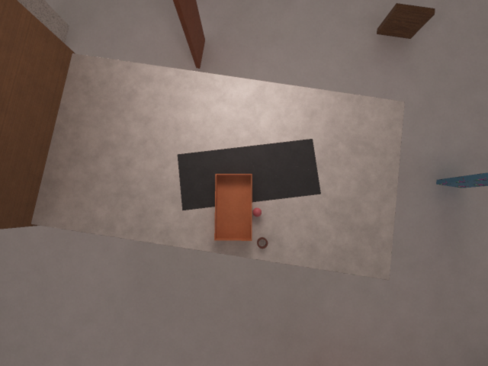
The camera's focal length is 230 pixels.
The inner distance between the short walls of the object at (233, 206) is 10.8 inches.
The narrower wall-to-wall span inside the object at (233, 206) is 5.9 inches.
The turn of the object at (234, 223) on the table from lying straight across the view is 90°.
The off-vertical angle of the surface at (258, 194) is 90°.
